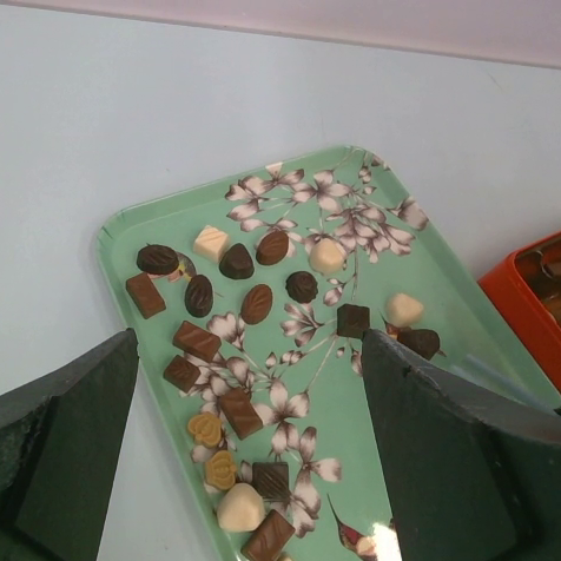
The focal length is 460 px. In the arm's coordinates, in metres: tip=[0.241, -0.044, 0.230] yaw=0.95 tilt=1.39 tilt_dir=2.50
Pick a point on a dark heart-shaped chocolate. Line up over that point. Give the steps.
Dark heart-shaped chocolate: at (235, 265)
Where the gripper would land: (217, 451)
Gap right in the image ~ 0.010 m
Gap up in the image ~ 0.155 m
Image right, in the arm's axes = (cos(yaw), sin(yaw)) = (cos(0.95), sin(0.95)) = (0.582, 0.813)
Image up, in the arm's axes = (-sin(yaw), cos(yaw)) = (-0.813, 0.582)
Move = gap right * image right + gap up * image up = 0.010 * (0.582, 0.813) + 0.155 * (-0.813, 0.582) = (-0.120, 0.098) m
Target = tip + move = (0.241, -0.044) + (-0.120, 0.098) = (0.121, 0.054) m
Length of the move = sqrt((-0.120)**2 + 0.098**2) = 0.155 m
Lined up to begin with (within 0.02 m)? 0.155 >= 0.02, so no
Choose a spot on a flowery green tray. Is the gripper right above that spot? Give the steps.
Flowery green tray: at (340, 193)
Where the gripper would land: (217, 451)
Gap right in the image ~ 0.118 m
Gap up in the image ~ 0.258 m
Image right, in the arm's axes = (cos(yaw), sin(yaw)) = (cos(0.95), sin(0.95)) = (0.582, 0.813)
Image up, in the arm's axes = (-sin(yaw), cos(yaw)) = (-0.813, 0.582)
Move = gap right * image right + gap up * image up = 0.118 * (0.582, 0.813) + 0.258 * (-0.813, 0.582) = (-0.141, 0.246) m
Target = tip + move = (0.241, -0.044) + (-0.141, 0.246) = (0.100, 0.202) m
Length of the move = sqrt((-0.141)**2 + 0.246**2) = 0.284 m
Lined up (within 0.02 m)? 0.284 >= 0.02, so no
